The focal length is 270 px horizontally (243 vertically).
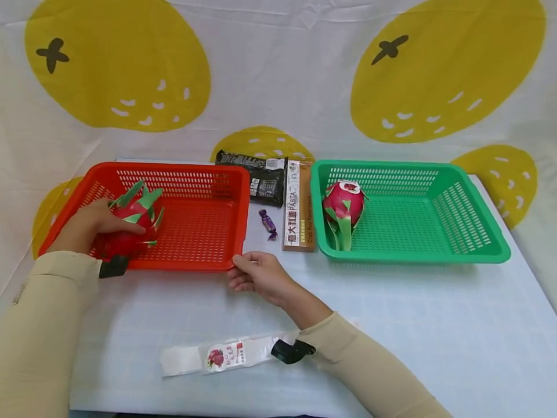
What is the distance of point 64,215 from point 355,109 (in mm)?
640

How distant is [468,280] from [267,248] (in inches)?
16.80

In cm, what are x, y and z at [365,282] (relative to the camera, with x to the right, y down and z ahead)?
(17.9, 16.7, 55.8)

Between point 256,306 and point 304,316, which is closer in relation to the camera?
point 304,316

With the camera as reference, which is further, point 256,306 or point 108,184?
point 108,184

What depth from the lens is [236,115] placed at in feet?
2.068

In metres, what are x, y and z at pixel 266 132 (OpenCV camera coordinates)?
(-0.030, -0.213, 0.671)

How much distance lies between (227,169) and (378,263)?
1.325 feet

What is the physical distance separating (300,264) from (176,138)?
0.472 m

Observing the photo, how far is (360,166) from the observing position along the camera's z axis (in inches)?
25.15

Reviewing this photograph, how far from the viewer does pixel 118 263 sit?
41.0 centimetres

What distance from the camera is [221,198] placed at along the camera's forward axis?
2.152 feet

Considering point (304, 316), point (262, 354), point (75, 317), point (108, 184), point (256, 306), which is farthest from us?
point (108, 184)

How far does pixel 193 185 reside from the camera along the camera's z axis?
0.618 metres

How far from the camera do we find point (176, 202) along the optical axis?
2.118 ft

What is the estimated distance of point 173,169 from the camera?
60.3 centimetres

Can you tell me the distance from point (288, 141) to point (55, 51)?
48.8 cm

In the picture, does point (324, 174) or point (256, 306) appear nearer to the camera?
point (256, 306)

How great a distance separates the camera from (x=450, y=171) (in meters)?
0.631

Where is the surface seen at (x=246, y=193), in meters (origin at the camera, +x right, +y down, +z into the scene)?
(-0.067, -0.035, 0.550)

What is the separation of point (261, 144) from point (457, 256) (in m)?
0.530

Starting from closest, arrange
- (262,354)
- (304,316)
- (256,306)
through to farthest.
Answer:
(304,316)
(262,354)
(256,306)

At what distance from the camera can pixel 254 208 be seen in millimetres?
661
